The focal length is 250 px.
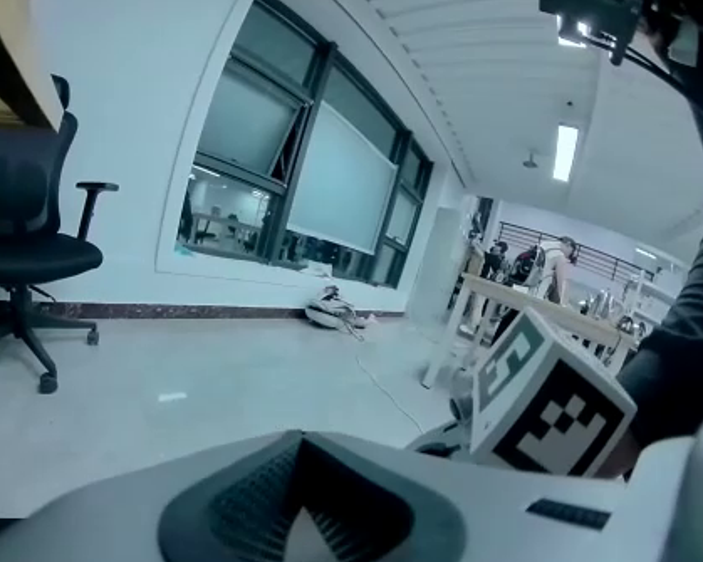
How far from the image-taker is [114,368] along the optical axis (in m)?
0.67

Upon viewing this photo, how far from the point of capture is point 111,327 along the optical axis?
2.945ft

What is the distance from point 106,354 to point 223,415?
1.955 feet

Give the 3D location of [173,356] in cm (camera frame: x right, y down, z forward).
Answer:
(-79.8, 33.4, 92.8)

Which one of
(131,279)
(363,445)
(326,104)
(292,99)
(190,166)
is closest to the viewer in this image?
(363,445)

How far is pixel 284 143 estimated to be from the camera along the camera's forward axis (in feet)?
6.81

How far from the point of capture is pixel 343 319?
219.4 cm

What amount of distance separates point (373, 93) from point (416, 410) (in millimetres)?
3149

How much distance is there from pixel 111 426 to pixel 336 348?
148.7 cm

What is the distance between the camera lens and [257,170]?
6.428 feet

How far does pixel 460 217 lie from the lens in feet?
12.77

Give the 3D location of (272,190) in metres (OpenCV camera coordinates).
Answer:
(-0.632, -0.771, 2.002)

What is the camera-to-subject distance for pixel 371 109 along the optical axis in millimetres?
2791

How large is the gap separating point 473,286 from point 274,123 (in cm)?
197.1

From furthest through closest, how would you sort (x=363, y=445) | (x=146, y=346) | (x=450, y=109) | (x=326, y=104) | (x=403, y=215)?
(x=403, y=215) > (x=450, y=109) > (x=326, y=104) > (x=146, y=346) > (x=363, y=445)

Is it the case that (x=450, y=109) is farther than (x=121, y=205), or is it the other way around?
(x=450, y=109)

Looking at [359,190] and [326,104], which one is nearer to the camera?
[326,104]

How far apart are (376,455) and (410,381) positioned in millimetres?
1730

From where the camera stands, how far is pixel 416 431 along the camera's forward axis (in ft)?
3.46

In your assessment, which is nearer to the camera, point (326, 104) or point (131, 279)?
point (131, 279)

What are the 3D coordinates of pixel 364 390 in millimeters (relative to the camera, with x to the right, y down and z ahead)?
(88, 594, 1319)

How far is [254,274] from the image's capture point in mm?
1789

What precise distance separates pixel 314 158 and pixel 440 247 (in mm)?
2520
